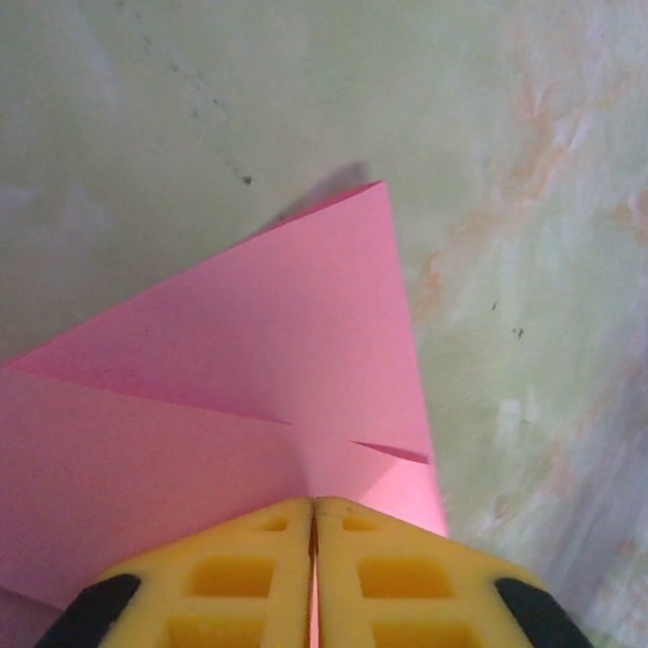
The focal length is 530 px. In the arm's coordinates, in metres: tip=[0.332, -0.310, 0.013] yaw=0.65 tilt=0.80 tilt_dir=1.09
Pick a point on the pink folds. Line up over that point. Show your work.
Pink folds: at (254, 338)
Where the gripper would land: (313, 489)
Gap right in the image ≈ -0.015 m
Gap up in the image ≈ 0.030 m
Image right, in the arm's axes = (cos(yaw), sin(yaw)) = (cos(0.65), sin(0.65)) = (0.796, 0.605)
Image up, in the arm's axes = (-sin(yaw), cos(yaw)) = (-0.605, 0.796)
Move = gap right × image right + gap up × image up = -0.015 × (0.796, 0.605) + 0.030 × (-0.605, 0.796) = (-0.030, 0.015) m
Target = tip + move = (0.332, -0.310) + (-0.030, 0.015) = (0.302, -0.295) m
Distance to move = √((-0.030)² + 0.015²) = 0.034 m
Already lined up (within 0.02 m)? 0.034 ≥ 0.02, so no
